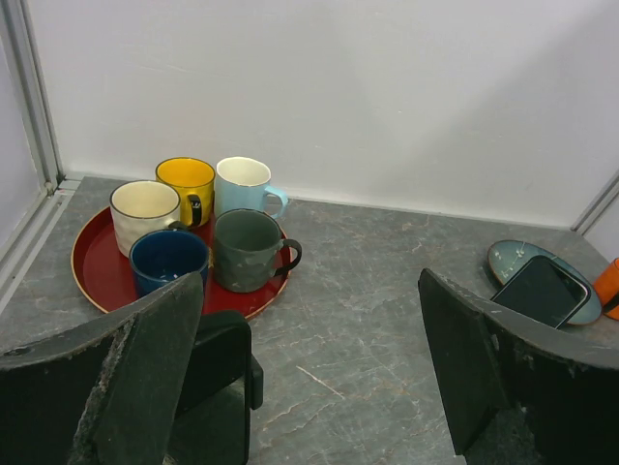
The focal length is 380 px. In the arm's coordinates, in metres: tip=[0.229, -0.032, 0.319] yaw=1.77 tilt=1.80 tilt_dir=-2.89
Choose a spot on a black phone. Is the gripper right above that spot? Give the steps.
Black phone: at (545, 293)
Where the gripper would land: below the picture
Offset right in the picture ≈ 0.318 m
Offset up in the picture ≈ 0.207 m
Picture right, in the arm's axes = (cos(yaw), sin(yaw)) = (cos(1.77), sin(1.77)) = (-0.198, 0.980)
Picture up, in the arm's axes = (-sin(yaw), cos(yaw)) = (-0.980, -0.198)
Move = offset right · picture right + offset up · picture up = 0.318 · (-0.198, 0.980) + 0.207 · (-0.980, -0.198) = (-0.266, 0.271) m
New position = tip + move = (0.229, -0.032) + (-0.266, 0.271) = (-0.037, 0.239) m
Length of the move = √((-0.266)² + 0.271²) = 0.380 m
Lined up (within 0.02 m)? 0.380 ≥ 0.02, so no
